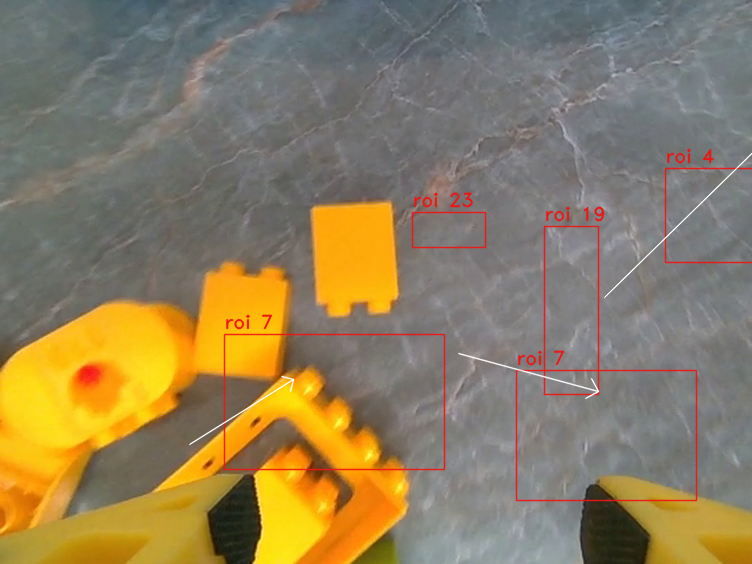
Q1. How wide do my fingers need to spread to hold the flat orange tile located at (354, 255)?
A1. 0.032 meters

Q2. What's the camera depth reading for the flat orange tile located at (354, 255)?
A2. 0.211 meters

